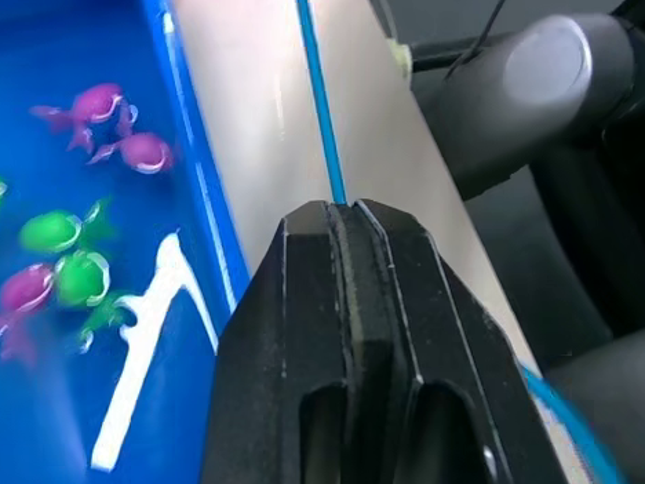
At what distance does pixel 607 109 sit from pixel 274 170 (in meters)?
0.256

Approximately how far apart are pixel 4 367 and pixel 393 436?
181mm

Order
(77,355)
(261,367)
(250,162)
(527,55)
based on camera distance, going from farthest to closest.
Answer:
1. (527,55)
2. (250,162)
3. (77,355)
4. (261,367)

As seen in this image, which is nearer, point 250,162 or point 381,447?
point 381,447

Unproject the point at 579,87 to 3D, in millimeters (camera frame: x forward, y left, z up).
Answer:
(377, -176, 106)

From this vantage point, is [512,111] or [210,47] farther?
[512,111]

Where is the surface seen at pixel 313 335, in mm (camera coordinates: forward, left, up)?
(60, 1, -10)

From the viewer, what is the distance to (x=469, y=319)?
65mm

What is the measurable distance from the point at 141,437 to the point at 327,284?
15.4cm

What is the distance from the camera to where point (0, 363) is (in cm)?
19.4

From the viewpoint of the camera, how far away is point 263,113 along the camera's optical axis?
277 millimetres

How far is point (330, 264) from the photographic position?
6.9cm

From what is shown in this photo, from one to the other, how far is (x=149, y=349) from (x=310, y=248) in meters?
0.148

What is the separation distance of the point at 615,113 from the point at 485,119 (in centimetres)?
9.5

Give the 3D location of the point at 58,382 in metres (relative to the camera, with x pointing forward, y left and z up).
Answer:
(0.194, 0.096, -0.051)

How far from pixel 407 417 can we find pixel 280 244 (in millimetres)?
27

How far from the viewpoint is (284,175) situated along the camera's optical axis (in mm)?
266

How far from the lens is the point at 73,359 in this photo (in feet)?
0.646

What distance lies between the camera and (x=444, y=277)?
0.225 feet

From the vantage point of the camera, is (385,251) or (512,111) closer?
(385,251)

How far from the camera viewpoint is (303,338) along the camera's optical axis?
0.196 ft

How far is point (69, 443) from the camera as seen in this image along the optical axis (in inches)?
7.39

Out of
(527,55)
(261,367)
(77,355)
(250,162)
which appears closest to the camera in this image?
(261,367)
